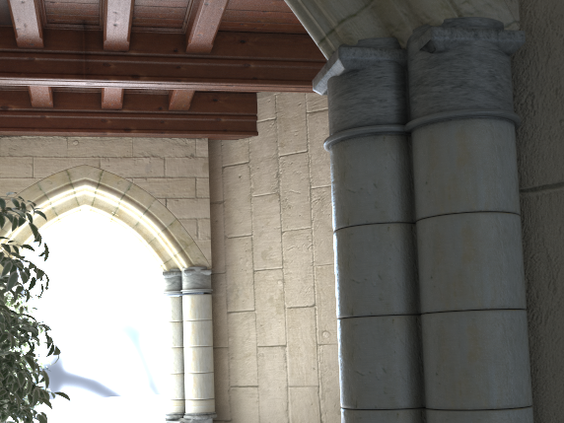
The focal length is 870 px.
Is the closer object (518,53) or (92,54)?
(518,53)

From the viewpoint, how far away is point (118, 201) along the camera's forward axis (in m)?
7.80

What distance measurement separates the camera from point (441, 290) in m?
2.08

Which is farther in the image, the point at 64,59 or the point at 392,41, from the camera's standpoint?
the point at 64,59

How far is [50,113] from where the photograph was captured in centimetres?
760

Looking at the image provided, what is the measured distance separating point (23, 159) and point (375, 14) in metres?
5.87

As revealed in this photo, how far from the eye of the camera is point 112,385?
926 cm

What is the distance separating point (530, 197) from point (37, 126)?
604 centimetres

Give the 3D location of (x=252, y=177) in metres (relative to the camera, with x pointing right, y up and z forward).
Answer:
(-0.26, 0.30, 7.94)

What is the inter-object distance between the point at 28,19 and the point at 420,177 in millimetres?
4164

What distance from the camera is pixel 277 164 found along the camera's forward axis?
25.6 feet

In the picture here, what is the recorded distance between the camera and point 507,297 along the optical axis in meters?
2.06

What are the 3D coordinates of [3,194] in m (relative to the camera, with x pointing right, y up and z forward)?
(-2.41, 0.14, 7.53)

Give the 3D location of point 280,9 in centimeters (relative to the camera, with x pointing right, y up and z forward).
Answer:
(-1, 139, 613)

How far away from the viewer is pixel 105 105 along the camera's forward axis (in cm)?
758

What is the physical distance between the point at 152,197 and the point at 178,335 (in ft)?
4.13

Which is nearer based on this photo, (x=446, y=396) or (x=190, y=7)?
(x=446, y=396)

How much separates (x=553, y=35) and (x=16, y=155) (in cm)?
617

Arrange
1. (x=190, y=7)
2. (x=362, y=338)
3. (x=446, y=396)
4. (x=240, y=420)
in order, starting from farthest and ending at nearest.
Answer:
1. (x=240, y=420)
2. (x=190, y=7)
3. (x=362, y=338)
4. (x=446, y=396)

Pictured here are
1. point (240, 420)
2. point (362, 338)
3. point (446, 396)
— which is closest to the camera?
point (446, 396)

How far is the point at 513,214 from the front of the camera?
6.94ft

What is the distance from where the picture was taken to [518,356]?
2048 mm

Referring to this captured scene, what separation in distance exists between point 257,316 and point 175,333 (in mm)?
765
